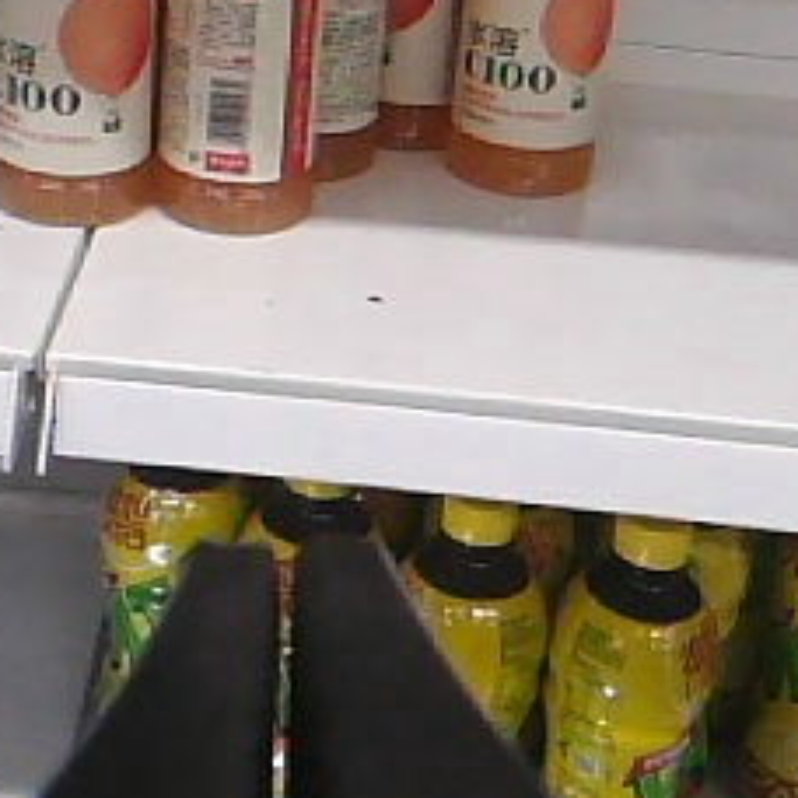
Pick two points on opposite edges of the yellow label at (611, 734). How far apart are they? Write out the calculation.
Physical size ≈ 5.5 cm
Edge pixels: (551, 722), (688, 751)
Apparent size = √((688 − 551)² + (751 − 722)²) = 140 px
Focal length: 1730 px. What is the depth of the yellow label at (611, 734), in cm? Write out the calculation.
Distance = focal length × physical size / apparent size = 1730 × 5.5 / 140 = 68.0 cm
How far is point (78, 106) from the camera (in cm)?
65.9
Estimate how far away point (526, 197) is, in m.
0.738
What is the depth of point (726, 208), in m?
0.742
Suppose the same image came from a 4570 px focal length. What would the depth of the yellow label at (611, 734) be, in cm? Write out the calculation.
Distance = focal length × physical size / apparent size = 4570 × 5.5 / 140 = 179.5 cm
